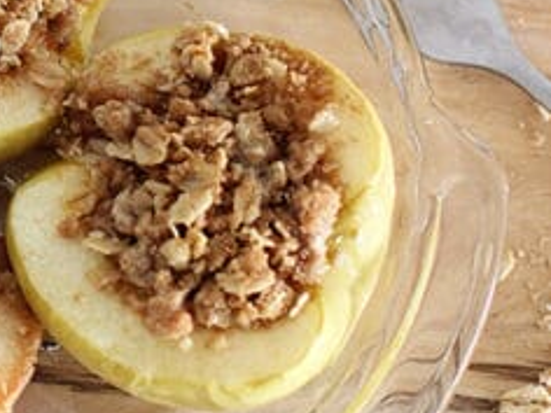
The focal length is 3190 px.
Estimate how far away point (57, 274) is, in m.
0.67
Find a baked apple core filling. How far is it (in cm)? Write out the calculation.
Position in the image: (208, 180)
Endpoints: (201, 327), (215, 29)
Size in pixels = sqrt((215 - 201)^2 + (327 - 29)^2) = 298 px
Physical size ≈ 6.2 cm
Distance from the camera = focal length * physical size / size in pixels = 3190 * 6.2 / 298 = 66.4 cm
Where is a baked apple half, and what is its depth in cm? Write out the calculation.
Position in the image: (208, 215)
Endpoints: (101, 374), (316, 57)
Size in pixels = sqrt((316 - 101)^2 + (374 - 57)^2) = 383 px
Physical size ≈ 8.0 cm
Distance from the camera = focal length * physical size / size in pixels = 3190 * 8.0 / 383 = 66.6 cm
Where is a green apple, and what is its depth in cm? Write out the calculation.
Position in the image: (204, 351)
Endpoints: (22, 285), (386, 234)
Size in pixels = sqrt((386 - 22)^2 + (285 - 234)^2) = 368 px
Physical size ≈ 7.6 cm
Distance from the camera = focal length * physical size / size in pixels = 3190 * 7.6 / 368 = 65.9 cm
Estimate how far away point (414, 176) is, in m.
0.70
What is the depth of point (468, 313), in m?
0.69
